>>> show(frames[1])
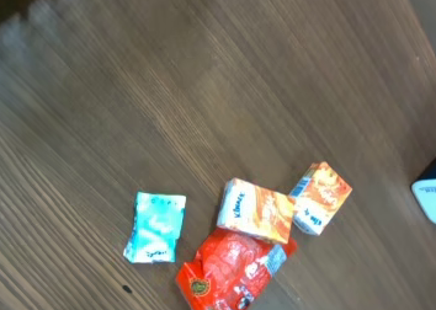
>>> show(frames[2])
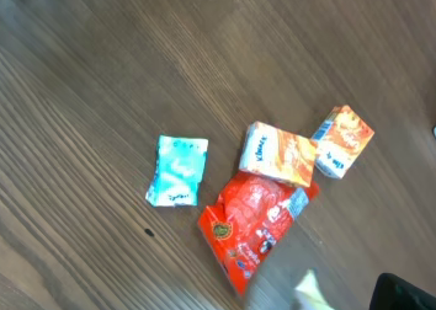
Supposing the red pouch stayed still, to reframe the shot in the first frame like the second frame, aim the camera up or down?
down

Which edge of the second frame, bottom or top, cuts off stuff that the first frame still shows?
top

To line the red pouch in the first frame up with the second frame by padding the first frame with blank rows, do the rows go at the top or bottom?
bottom

